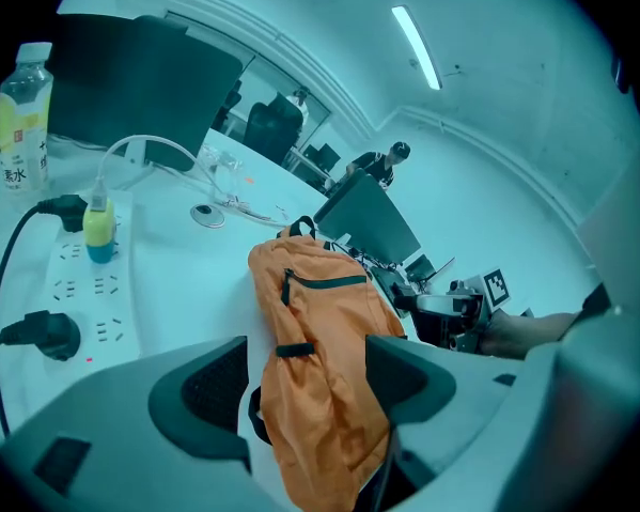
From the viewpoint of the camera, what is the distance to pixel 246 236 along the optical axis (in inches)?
11.33

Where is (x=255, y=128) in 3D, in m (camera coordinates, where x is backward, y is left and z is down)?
(-0.945, 0.452, -0.927)

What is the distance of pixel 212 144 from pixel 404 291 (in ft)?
3.26

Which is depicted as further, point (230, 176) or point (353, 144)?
point (353, 144)

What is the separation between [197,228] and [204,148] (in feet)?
1.20

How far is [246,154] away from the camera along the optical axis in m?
0.63

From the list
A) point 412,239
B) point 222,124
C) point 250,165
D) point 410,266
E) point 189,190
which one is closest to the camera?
point 189,190

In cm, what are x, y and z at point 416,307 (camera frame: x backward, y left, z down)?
(-22.5, -15.0, 7.9)

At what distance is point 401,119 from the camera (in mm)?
2457

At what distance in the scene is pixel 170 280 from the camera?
0.14m

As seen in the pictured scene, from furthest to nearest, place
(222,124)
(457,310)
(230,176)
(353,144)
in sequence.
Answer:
1. (353,144)
2. (222,124)
3. (230,176)
4. (457,310)

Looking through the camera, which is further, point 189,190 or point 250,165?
point 250,165

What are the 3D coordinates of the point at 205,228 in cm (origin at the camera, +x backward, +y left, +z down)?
(-23.0, 18.8, -4.7)

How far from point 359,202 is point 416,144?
289.1 cm

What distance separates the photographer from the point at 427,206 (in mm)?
2049

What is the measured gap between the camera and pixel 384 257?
88.6 cm

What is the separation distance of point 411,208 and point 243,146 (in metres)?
2.32

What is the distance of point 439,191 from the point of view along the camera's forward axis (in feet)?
6.43

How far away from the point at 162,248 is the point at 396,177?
117.53 inches

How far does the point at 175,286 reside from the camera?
145mm

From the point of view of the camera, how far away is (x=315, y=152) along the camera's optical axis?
293.0cm

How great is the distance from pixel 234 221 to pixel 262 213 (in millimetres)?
92
